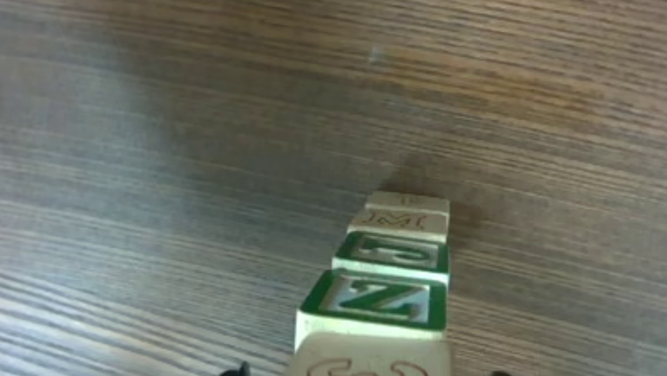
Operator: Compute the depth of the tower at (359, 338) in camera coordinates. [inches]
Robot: About 4.1 inches.
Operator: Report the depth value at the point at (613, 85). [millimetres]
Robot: Its depth is about 199 millimetres.
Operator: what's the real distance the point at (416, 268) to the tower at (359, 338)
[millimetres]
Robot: About 35 millimetres apart.
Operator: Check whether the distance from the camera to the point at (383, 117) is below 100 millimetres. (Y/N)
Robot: N
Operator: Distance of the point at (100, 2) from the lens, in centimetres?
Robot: Roughly 23.6 centimetres.
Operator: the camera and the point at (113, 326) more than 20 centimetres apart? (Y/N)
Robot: Y
